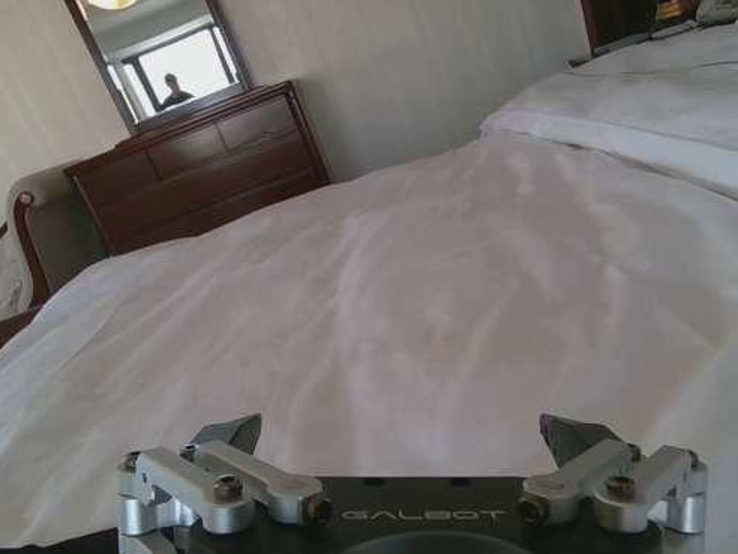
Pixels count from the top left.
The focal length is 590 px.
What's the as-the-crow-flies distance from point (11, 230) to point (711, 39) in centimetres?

269.1

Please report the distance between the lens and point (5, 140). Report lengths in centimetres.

314.1

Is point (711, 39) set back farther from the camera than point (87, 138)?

No.

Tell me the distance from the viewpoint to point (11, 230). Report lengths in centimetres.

259.4

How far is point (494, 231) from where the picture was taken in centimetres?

66.9

